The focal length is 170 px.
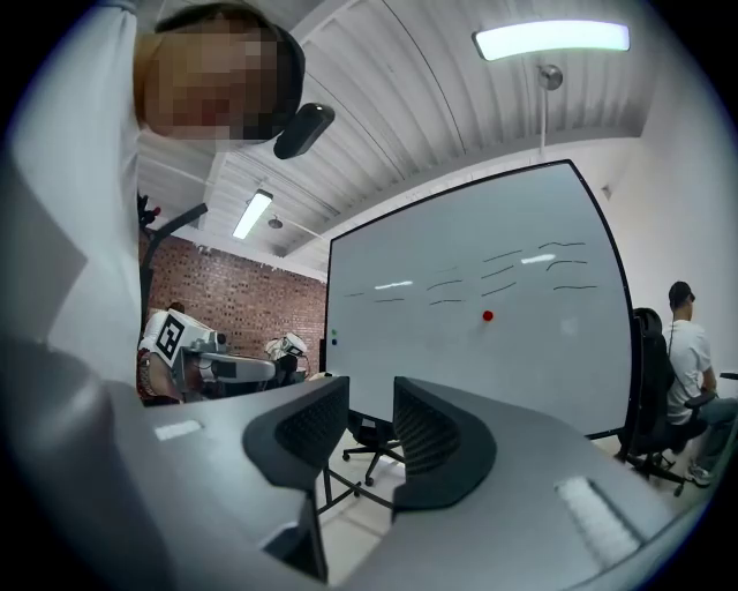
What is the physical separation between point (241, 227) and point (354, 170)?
1.76 metres

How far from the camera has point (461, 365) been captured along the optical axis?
478 millimetres

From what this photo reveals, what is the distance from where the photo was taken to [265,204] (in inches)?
66.84

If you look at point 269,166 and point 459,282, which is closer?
point 459,282

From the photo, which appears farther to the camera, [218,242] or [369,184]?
[218,242]

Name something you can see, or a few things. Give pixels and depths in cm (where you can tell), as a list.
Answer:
- person (688, 369)
- small red magnet (488, 315): 46.0 cm
- office chair (369, 443): 106.5 cm
- large standing whiteboard (461, 374): 47.1 cm

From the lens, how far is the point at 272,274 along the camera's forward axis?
3383mm

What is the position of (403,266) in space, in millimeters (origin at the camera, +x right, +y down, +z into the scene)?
(125, -108, 680)

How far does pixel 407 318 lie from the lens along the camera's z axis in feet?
2.05

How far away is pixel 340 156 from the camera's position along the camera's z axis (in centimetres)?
158.5

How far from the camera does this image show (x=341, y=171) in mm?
1784

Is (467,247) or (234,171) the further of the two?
(234,171)

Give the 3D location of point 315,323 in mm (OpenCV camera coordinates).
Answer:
(-1326, 722, 3999)

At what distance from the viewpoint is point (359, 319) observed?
2.499 feet

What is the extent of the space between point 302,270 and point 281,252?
2.121ft

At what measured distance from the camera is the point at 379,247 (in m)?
0.77

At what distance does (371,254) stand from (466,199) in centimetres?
45.9

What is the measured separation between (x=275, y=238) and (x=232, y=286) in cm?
123.9
